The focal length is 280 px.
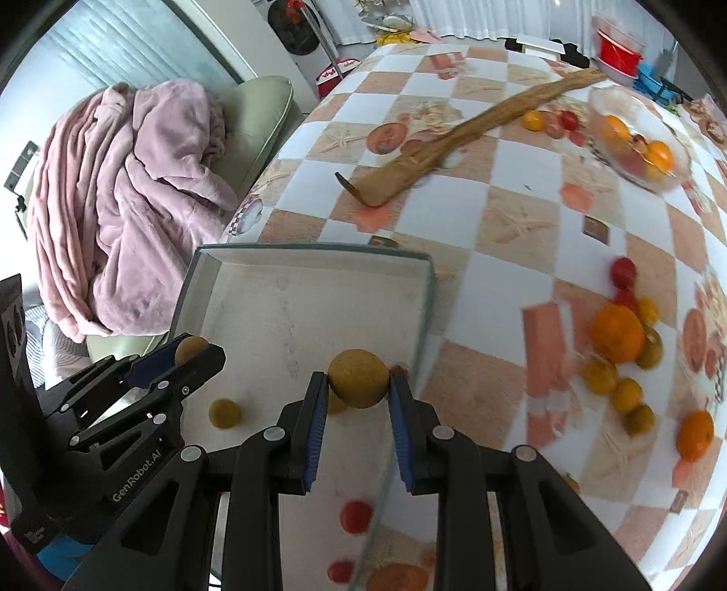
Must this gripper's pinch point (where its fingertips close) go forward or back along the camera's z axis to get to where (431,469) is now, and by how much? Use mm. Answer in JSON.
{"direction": "back", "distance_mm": 63}

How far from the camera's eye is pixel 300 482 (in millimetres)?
62

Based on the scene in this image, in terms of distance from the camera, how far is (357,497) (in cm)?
15.6

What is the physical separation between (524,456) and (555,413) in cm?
10.8

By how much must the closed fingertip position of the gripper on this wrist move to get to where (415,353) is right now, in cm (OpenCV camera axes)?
(3.3, -1.2, 3.0)

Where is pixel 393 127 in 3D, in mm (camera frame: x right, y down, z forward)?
(39, -192, 248)

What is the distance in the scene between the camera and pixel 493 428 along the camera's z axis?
146 mm

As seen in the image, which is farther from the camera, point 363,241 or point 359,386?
point 363,241

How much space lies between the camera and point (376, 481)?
6.15 inches

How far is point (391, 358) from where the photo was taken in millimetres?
177

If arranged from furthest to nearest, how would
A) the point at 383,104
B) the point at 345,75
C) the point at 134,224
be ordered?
the point at 345,75 > the point at 134,224 > the point at 383,104

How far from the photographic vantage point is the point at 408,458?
0.070 meters

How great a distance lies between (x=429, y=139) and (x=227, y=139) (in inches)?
22.76

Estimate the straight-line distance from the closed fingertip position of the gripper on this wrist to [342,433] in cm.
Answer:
6.3

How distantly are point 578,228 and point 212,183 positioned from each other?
56.2 centimetres

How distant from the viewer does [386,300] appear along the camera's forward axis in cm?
19.0

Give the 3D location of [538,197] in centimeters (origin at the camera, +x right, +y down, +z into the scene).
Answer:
(14.5, -9.0, 17.5)

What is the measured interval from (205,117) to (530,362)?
2.300 feet

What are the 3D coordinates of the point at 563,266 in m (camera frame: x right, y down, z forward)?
(0.146, -0.031, 0.155)

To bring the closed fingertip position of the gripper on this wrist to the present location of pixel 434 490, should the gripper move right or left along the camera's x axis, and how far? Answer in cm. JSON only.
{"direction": "right", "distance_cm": 2.1}

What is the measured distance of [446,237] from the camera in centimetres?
19.3

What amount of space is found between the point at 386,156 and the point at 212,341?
24.0cm

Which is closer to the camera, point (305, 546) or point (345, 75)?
point (305, 546)

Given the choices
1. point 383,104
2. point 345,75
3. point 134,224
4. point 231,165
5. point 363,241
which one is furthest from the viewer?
point 345,75

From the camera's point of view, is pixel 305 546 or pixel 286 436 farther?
pixel 305 546

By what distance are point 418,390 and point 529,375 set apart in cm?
7.3

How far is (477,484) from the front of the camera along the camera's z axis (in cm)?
5.4
